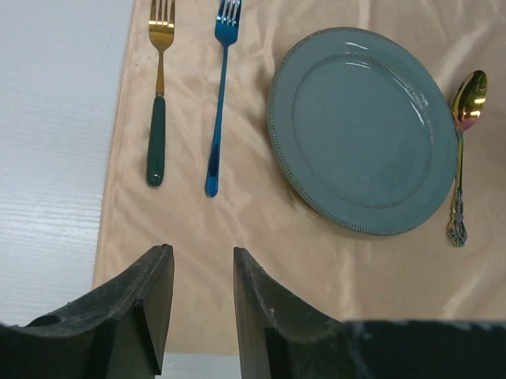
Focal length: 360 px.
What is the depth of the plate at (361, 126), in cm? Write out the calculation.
Real size ≈ 22.0 cm
Edge pixels: (306, 38), (418, 224)
Size in the image = √((418 - 306)² + (224 - 38)²) = 217 px
Distance = focal length × real size / size in the image = 360 × 22.0 / 217 = 36.5 cm
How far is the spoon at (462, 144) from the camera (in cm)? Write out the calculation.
Real size ≈ 19.1 cm
Edge pixels: (450, 238), (473, 72)
Size in the image = √((473 - 450)² + (238 - 72)²) = 168 px
Distance = focal length × real size / size in the image = 360 × 19.1 / 168 = 40.9 cm
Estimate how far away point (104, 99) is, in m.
0.318
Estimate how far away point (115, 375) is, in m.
0.066
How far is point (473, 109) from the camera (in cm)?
40.5
